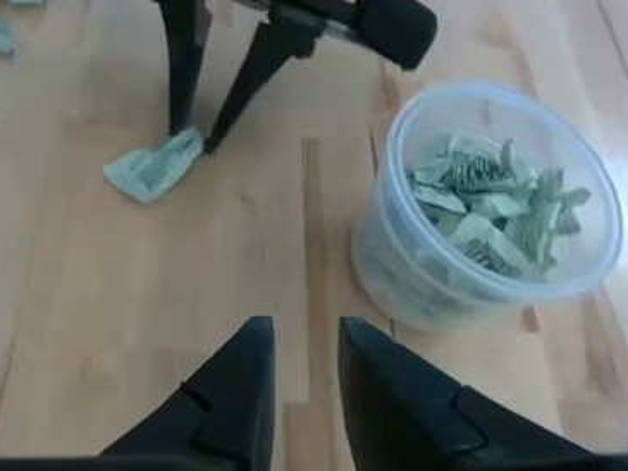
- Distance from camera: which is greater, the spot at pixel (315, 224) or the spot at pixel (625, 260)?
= spot at pixel (625, 260)
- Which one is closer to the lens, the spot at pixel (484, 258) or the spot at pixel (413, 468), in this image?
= spot at pixel (413, 468)
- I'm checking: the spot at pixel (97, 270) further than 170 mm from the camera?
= yes
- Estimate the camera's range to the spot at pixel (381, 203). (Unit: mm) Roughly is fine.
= 242
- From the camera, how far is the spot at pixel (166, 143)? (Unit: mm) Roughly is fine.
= 290
